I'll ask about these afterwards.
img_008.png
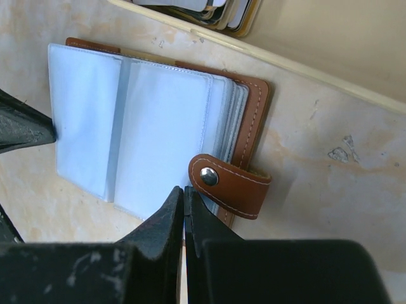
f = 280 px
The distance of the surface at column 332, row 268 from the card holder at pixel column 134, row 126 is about 14.5 centimeters.
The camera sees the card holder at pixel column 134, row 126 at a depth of 16.3 centimeters.
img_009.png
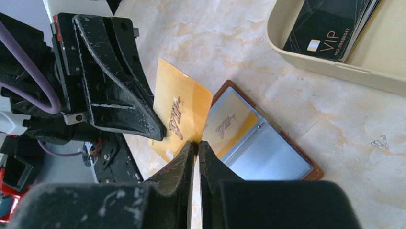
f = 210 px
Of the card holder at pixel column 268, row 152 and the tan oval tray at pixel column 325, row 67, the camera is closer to the tan oval tray.
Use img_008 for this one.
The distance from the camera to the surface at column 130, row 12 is 17.3 centimeters.
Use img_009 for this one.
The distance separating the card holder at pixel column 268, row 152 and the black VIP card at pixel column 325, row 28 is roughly 13.2 centimeters.
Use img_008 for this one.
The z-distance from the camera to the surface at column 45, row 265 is 3.1 centimeters.
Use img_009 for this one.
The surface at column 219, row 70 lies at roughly 29.9 centimeters from the camera.
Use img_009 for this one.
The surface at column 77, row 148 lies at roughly 56.5 centimeters from the camera.
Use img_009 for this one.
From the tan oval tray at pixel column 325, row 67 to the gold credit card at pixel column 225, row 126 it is 12.5 centimeters.
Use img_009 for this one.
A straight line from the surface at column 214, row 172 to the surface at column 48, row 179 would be 78.1 centimeters long.
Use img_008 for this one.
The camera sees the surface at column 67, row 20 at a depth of 21.0 centimeters.
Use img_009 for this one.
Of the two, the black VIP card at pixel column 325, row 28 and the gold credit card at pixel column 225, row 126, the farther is the gold credit card.
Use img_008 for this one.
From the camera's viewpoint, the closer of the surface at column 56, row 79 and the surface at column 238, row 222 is the surface at column 238, row 222.
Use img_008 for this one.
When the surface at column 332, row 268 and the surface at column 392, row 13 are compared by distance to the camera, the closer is the surface at column 332, row 268.
